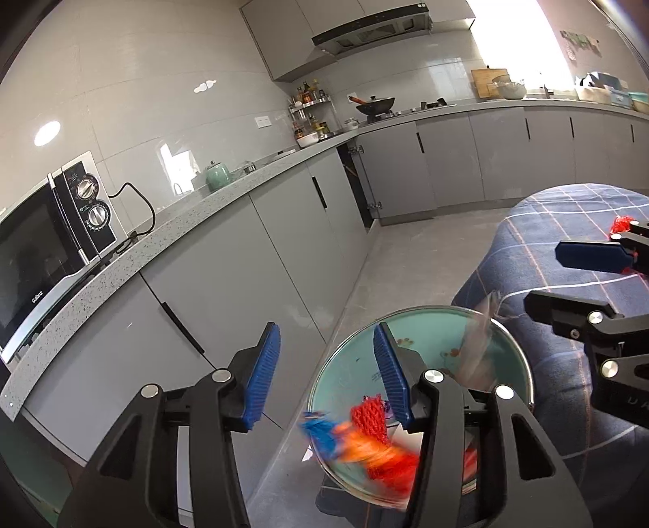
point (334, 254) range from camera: 112 cm
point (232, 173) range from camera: 131 cm
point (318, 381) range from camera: 25 cm
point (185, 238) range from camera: 49 cm
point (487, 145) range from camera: 127 cm
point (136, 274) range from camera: 38 cm
